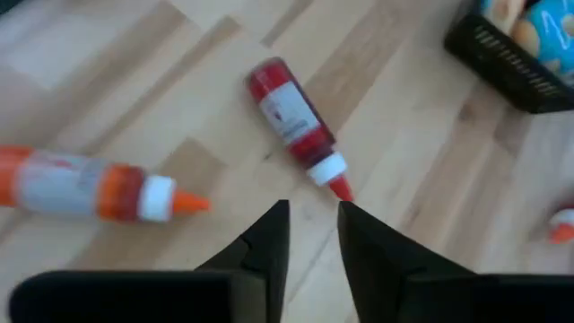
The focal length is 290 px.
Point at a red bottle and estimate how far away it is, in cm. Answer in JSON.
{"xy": [291, 111], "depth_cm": 20.5}
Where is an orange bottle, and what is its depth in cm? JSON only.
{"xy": [82, 183], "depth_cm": 16.3}
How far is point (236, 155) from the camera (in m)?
0.223
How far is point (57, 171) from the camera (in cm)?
16.1
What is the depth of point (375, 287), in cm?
7.0
